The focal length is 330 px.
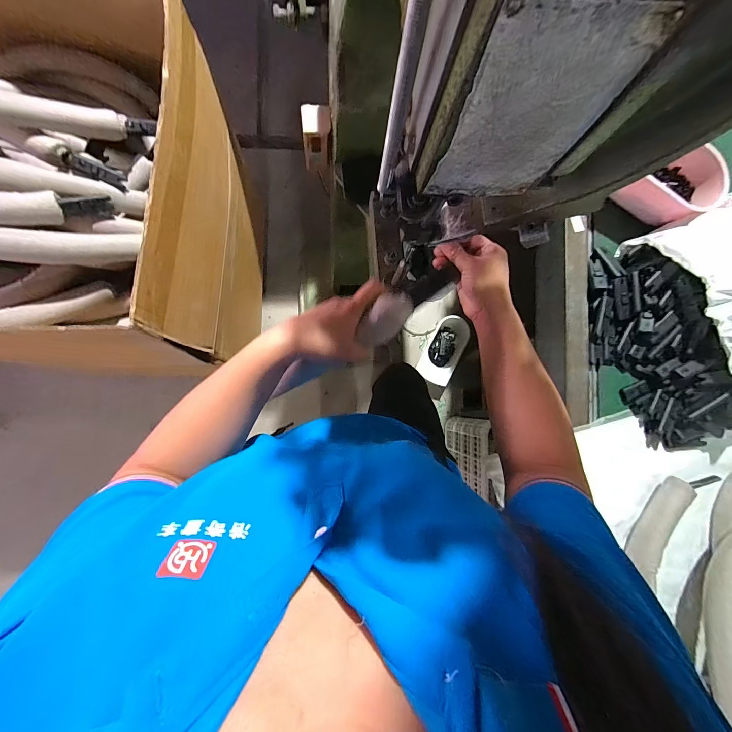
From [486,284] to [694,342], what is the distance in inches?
20.42

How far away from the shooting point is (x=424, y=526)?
0.741 feet

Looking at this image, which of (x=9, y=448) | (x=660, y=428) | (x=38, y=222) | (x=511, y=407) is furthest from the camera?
(x=9, y=448)

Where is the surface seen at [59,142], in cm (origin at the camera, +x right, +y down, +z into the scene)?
(-51.6, -37.5, 55.3)

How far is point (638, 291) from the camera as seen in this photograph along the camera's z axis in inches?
24.88

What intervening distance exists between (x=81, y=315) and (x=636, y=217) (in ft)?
3.644

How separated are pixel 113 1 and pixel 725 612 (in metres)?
1.603

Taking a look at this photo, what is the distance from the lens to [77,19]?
2.287 ft

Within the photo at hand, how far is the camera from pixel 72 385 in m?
1.285

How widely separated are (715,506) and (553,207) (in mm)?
817

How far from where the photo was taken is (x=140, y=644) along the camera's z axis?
6.14 inches

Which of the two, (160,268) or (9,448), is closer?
(160,268)

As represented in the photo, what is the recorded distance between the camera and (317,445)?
316 mm

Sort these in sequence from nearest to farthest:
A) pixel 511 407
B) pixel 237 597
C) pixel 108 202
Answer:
1. pixel 237 597
2. pixel 511 407
3. pixel 108 202

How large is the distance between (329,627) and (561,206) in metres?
0.330

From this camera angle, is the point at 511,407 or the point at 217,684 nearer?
the point at 217,684

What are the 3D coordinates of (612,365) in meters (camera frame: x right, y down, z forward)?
(0.491, -0.002, 0.656)

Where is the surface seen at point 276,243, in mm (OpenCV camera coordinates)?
(-396, -539, 1454)

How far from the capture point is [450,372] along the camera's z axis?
1.433 metres

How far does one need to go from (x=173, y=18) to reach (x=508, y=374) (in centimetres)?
85.5

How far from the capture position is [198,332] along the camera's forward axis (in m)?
0.738

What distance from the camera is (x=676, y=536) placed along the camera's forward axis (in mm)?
654
